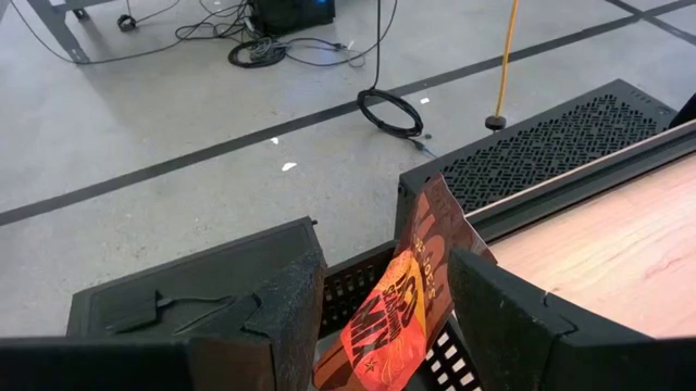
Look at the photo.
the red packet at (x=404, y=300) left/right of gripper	right
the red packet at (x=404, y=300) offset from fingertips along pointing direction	39 millimeters
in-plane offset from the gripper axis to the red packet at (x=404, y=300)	right by 14 millimeters; down by 43 millimeters
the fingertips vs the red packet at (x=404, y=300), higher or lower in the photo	higher
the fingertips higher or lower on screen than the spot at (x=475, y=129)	lower
